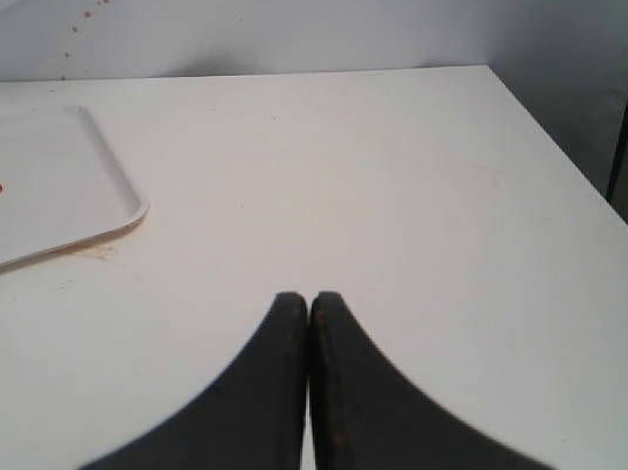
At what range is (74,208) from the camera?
1.556ft

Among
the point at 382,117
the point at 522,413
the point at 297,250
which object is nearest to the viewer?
the point at 522,413

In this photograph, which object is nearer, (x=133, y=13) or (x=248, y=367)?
(x=248, y=367)

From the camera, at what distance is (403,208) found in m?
0.476

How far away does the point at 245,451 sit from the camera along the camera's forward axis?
62 mm

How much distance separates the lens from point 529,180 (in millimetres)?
513

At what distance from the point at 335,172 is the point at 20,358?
0.964 feet

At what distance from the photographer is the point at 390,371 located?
3.39 inches

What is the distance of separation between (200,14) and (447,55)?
315 millimetres

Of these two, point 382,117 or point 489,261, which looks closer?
point 489,261

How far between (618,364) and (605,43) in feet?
1.752

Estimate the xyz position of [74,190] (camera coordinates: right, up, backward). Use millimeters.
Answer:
(-208, 39, -496)

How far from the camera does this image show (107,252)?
1.405 feet

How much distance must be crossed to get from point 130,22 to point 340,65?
0.262 metres

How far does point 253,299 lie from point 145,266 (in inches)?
3.47

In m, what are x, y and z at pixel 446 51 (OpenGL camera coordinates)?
(0.169, 0.234, -0.729)

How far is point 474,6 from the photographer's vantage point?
2.281 ft

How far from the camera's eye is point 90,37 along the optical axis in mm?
677

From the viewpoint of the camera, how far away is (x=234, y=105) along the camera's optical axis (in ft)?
2.120

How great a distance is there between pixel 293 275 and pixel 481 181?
207 mm

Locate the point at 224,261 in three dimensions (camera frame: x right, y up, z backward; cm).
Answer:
(-6.5, -1.9, -41.9)

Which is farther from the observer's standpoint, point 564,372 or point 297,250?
point 297,250

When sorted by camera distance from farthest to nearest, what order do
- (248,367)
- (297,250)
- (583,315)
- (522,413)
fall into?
(297,250)
(583,315)
(522,413)
(248,367)
